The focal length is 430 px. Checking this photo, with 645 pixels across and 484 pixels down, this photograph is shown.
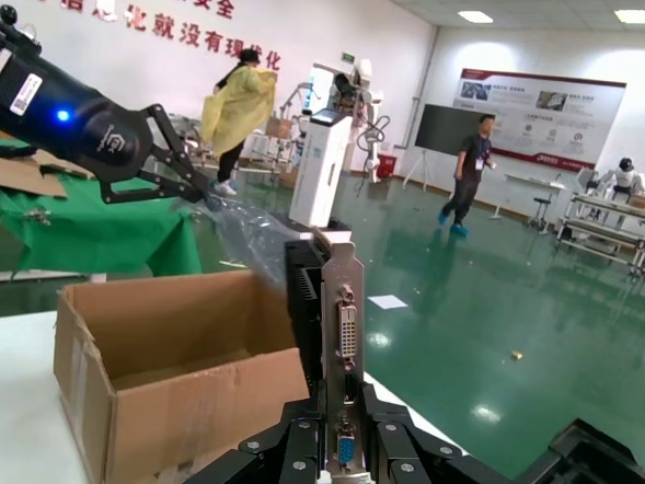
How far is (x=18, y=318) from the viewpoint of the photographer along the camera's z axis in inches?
29.15

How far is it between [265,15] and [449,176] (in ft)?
12.447

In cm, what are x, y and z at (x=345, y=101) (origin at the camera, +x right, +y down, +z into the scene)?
(18.5, -113.7, 345.4)

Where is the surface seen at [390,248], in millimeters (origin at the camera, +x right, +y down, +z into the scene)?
(667, 59, 4240)

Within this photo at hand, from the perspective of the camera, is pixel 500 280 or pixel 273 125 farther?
pixel 273 125

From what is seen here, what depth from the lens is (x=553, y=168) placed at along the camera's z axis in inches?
245.56

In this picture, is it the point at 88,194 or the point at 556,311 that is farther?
the point at 556,311

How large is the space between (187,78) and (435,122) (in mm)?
3939

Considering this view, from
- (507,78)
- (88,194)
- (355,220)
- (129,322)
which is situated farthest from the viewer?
(507,78)

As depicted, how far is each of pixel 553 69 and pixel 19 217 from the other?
7002mm

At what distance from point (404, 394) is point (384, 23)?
6824 millimetres

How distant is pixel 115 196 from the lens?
0.429 metres

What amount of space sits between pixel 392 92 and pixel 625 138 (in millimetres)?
3650

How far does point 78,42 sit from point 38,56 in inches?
236.38

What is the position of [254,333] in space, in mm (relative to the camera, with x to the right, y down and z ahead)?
(-123, 166, 781)

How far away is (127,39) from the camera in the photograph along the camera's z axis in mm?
5373

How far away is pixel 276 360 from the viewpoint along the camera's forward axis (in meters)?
0.516

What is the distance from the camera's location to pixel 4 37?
11.58 inches

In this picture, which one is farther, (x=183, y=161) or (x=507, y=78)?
(x=507, y=78)

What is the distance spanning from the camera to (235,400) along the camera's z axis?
1.625 feet

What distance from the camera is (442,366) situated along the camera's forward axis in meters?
2.369

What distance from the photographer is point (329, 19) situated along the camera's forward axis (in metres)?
6.696

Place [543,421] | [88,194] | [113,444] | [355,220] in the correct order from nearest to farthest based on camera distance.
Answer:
[113,444], [88,194], [543,421], [355,220]
